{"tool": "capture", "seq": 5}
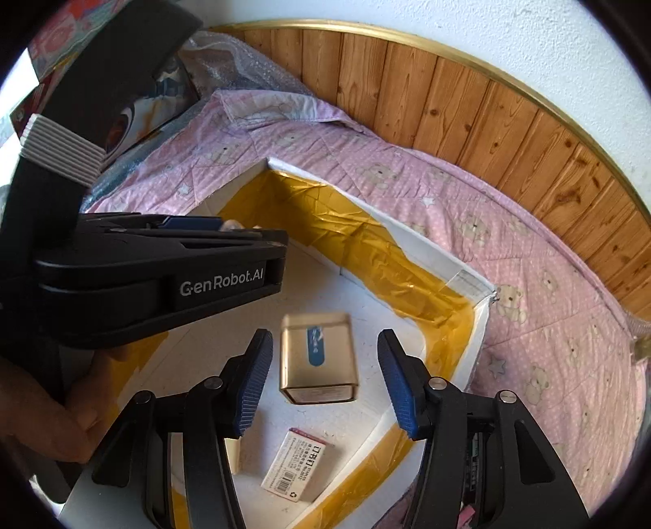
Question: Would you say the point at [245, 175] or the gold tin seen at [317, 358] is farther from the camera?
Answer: The point at [245, 175].

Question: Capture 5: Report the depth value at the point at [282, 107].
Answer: About 44.3 cm.

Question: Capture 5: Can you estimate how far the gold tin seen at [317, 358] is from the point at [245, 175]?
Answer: About 17.3 cm.

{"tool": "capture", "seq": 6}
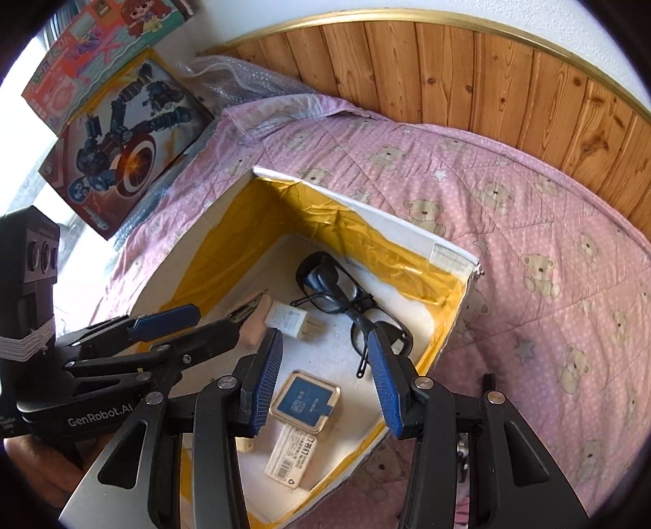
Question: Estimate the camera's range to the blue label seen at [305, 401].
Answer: About 18.1 cm.

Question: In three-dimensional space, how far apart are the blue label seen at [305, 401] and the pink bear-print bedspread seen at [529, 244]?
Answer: About 31.8 cm.

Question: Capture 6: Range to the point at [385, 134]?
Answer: About 39.5 cm.

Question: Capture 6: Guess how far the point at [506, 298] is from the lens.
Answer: About 22.3 cm.

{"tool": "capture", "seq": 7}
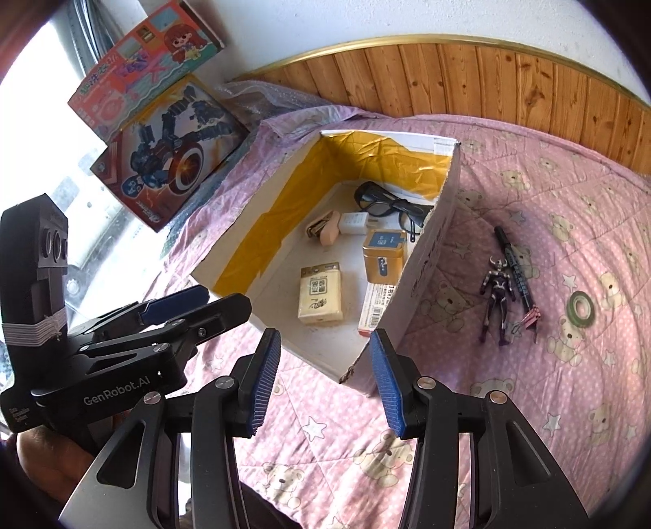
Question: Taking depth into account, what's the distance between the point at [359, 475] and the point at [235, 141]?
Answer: About 87.4 cm.

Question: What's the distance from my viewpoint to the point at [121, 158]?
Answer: About 50.2 cm.

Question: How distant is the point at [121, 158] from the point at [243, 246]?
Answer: About 58.6 cm.

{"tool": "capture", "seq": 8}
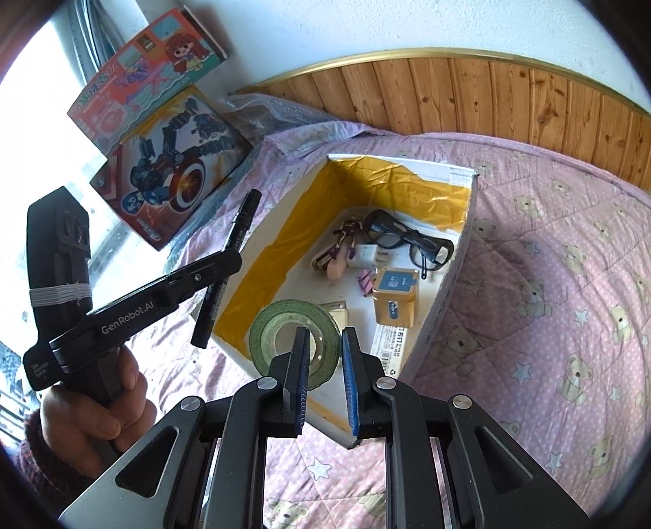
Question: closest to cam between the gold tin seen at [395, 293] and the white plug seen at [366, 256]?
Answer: The gold tin.

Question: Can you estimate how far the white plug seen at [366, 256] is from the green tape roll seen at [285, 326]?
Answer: About 23.5 cm.

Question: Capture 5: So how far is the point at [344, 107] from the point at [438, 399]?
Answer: About 53.9 cm.

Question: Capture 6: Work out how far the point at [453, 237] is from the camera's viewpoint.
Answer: About 27.3 cm.

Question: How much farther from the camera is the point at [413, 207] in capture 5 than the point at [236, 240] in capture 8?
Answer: 16.9 cm.

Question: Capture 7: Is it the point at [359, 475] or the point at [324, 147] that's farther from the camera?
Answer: The point at [324, 147].

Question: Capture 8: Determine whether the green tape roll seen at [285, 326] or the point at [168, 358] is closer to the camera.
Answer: The green tape roll seen at [285, 326].

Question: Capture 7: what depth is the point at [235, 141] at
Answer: About 70.7 cm.

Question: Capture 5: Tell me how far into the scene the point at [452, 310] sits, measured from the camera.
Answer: About 19.6 cm.

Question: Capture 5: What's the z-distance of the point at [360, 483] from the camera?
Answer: About 13.2 cm.

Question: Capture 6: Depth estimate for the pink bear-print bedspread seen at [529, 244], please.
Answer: About 24.0 cm.

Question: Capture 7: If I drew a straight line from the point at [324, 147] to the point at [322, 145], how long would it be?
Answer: About 0.4 cm.

